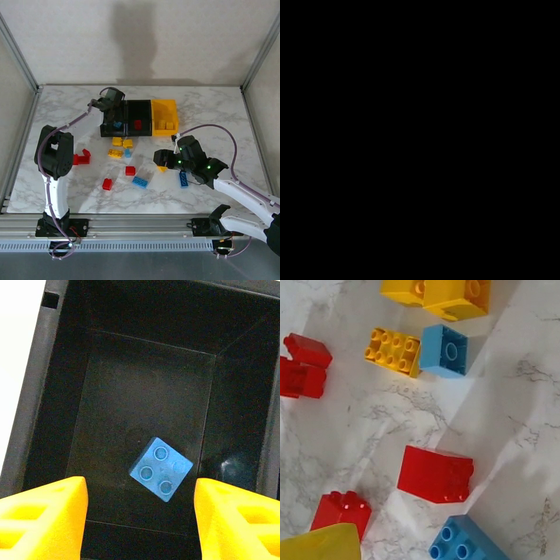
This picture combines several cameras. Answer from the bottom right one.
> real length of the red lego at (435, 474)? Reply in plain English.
49 mm end to end.
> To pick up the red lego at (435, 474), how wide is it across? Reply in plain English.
I'd say 32 mm.
